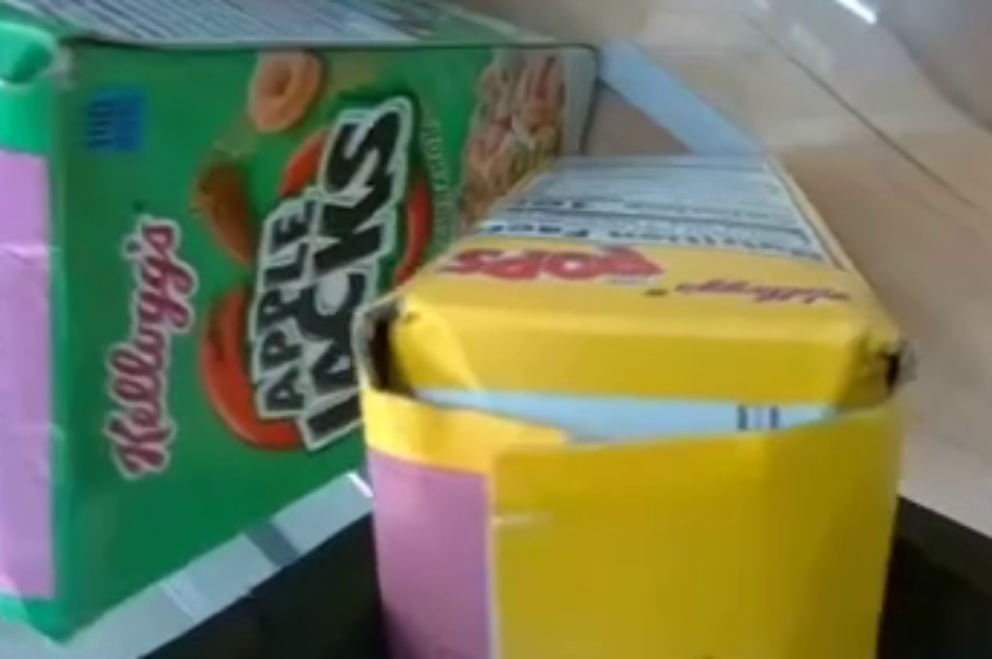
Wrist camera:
The gap from the gripper tips to the yellow carton seen at (629, 593) is around 4.3 cm.
To face the green carton seen at (96, 287) head-on, the arm should shift in its camera frame up.
With respect to the fingers, the green carton seen at (96, 287) is located on the left.
